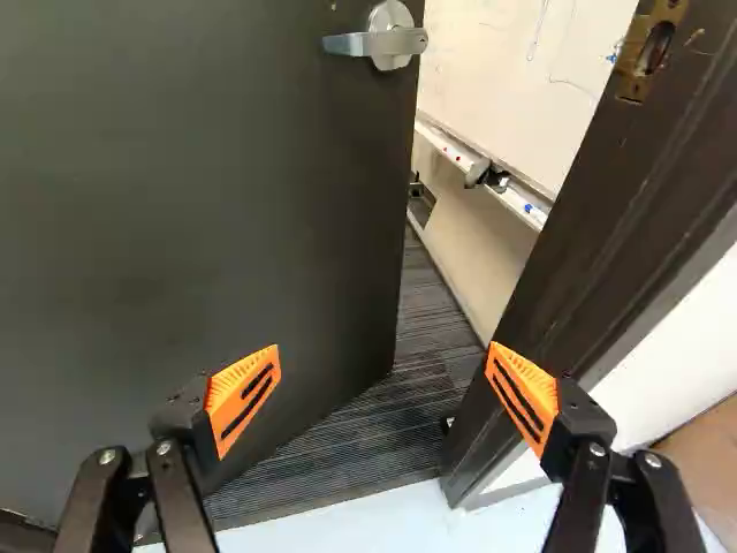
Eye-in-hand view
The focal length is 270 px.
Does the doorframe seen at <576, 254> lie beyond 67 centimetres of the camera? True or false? false
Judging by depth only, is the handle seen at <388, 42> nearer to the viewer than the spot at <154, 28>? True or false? false
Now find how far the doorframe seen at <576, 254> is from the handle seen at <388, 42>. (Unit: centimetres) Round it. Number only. 35
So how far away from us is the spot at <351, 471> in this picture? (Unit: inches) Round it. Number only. 34
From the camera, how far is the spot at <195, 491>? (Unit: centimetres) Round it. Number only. 9
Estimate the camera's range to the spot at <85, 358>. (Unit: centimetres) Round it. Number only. 40
